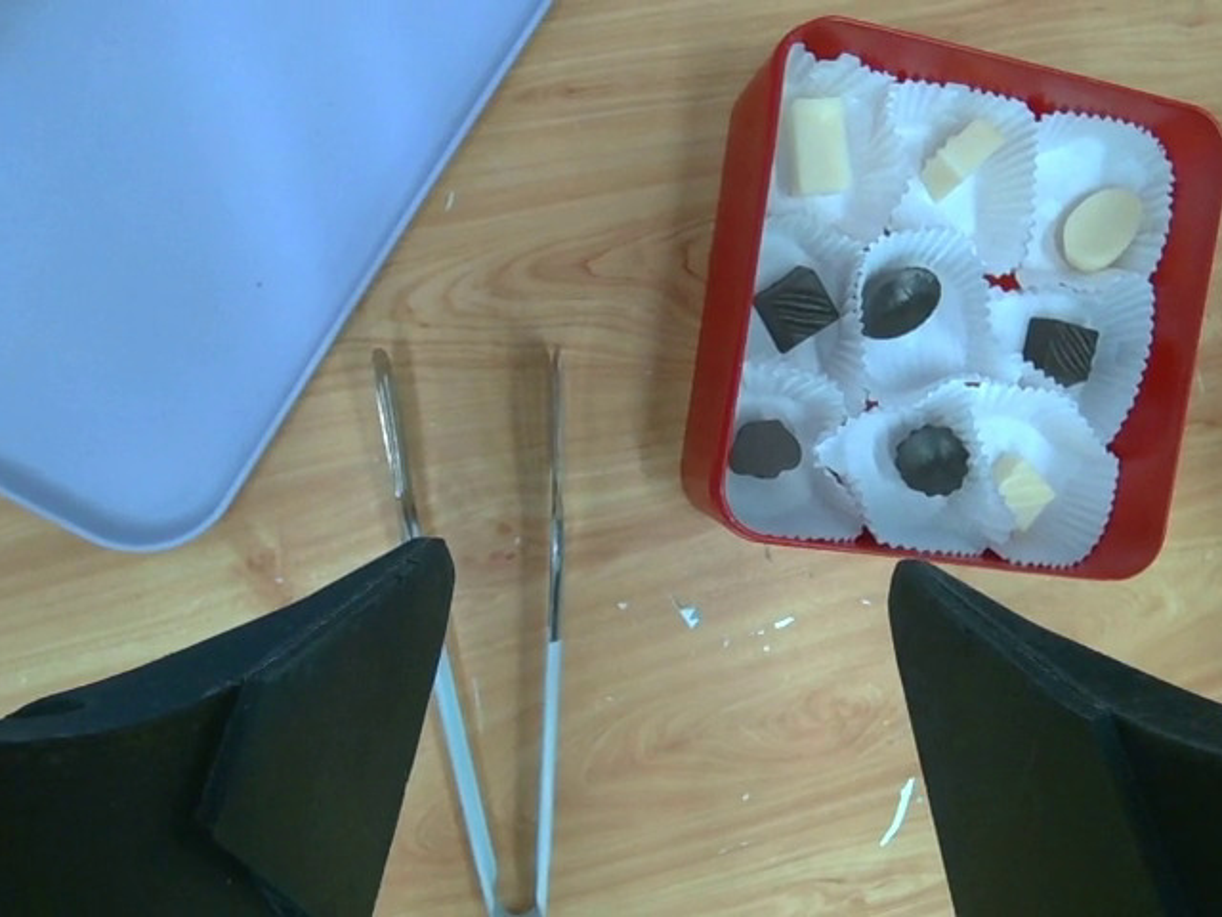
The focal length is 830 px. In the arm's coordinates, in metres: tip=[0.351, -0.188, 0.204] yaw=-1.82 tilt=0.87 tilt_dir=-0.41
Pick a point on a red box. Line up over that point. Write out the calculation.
Red box: pixel (911, 56)
Going straight down, the gripper lands at: (588, 501)
Offset right in the picture: about 0.114 m
Offset up in the picture: about 0.169 m
Picture right, in the arm's axes = (cos(yaw), sin(yaw)) = (cos(-1.82), sin(-1.82)) = (-0.247, -0.969)
Picture up, in the arm's axes = (-sin(yaw), cos(yaw)) = (0.969, -0.247)
Move = offset right * picture right + offset up * picture up = 0.114 * (-0.247, -0.969) + 0.169 * (0.969, -0.247) = (0.136, -0.152) m
Goal = tip + move = (0.351, -0.188) + (0.136, -0.152) = (0.487, -0.340) m
Distance to move = sqrt(0.136^2 + (-0.152)^2) = 0.204 m
Lined up to begin with (within 0.02 m)? 0.204 >= 0.02, so no
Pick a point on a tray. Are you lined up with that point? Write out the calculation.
Tray: pixel (136, 199)
Going straight down, the gripper lands at: (588, 501)
Offset right in the picture: about -0.166 m
Offset up in the picture: about 0.108 m
Picture right, in the arm's axes = (cos(yaw), sin(yaw)) = (cos(-1.82), sin(-1.82)) = (-0.247, -0.969)
Picture up, in the arm's axes = (-sin(yaw), cos(yaw)) = (0.969, -0.247)
Move = offset right * picture right + offset up * picture up = -0.166 * (-0.247, -0.969) + 0.108 * (0.969, -0.247) = (0.146, 0.134) m
Goal = tip + move = (0.351, -0.188) + (0.146, 0.134) = (0.497, -0.054) m
Distance to move = sqrt(0.146^2 + 0.134^2) = 0.198 m
Lined up (within 0.02 m)? 0.198 >= 0.02, so no
